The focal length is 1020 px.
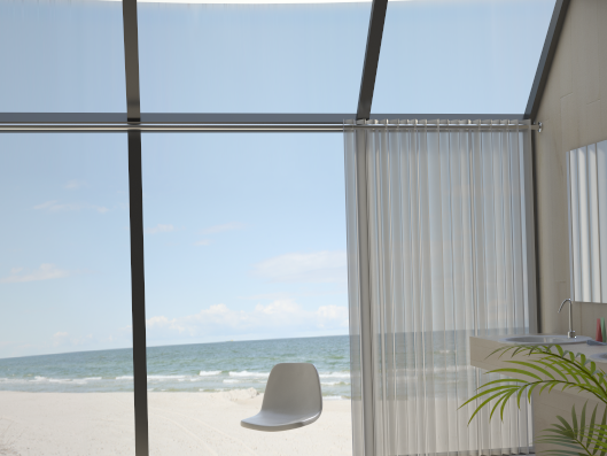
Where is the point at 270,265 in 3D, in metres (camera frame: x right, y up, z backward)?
(-0.53, -0.61, -16.39)

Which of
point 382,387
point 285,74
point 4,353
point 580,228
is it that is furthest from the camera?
point 285,74

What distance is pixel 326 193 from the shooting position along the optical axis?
1644 centimetres

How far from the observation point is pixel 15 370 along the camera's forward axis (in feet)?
51.1

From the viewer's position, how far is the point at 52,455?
15687 millimetres

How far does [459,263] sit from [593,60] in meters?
1.47

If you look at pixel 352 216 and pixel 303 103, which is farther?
pixel 303 103

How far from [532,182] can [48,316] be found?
10.9 metres

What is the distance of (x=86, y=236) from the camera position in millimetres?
16010

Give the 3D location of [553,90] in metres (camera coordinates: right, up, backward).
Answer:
(1.51, 0.83, -6.09)

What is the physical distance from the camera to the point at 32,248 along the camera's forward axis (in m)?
15.7

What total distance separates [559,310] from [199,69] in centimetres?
1173

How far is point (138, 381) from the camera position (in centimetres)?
599

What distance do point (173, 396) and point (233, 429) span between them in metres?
1.08

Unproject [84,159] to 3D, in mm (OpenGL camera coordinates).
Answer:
(-3395, 1066, -16048)

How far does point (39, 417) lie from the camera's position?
51.4 feet

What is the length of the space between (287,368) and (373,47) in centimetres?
192

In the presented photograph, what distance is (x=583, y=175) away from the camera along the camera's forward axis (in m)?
5.63

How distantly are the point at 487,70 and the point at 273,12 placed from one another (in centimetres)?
357

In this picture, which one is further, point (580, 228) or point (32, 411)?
point (32, 411)

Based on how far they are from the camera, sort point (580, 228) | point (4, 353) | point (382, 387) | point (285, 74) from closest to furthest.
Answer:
point (580, 228) → point (382, 387) → point (4, 353) → point (285, 74)

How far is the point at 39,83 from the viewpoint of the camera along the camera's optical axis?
15.9 metres
